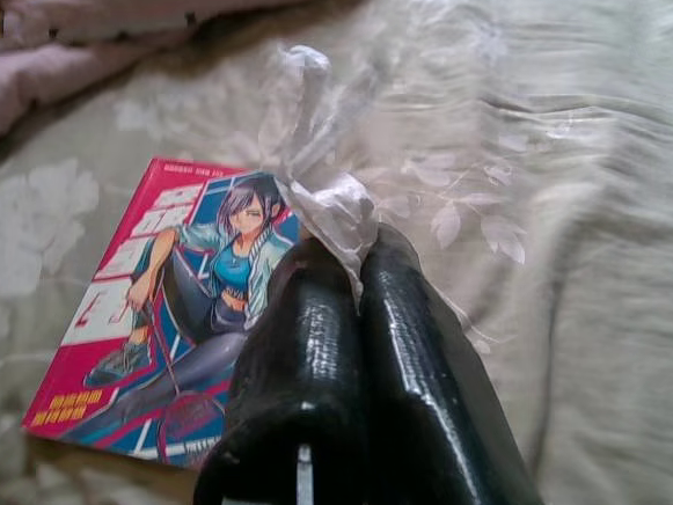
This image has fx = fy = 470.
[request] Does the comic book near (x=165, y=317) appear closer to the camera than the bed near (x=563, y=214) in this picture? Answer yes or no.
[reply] Yes.
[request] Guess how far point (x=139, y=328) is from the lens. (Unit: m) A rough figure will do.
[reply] 0.30
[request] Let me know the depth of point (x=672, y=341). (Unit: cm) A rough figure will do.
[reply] 30
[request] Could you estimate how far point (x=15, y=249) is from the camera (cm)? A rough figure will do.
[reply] 34
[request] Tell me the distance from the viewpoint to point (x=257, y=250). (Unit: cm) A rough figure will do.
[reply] 32
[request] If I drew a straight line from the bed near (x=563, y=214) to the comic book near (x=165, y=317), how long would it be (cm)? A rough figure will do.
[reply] 29
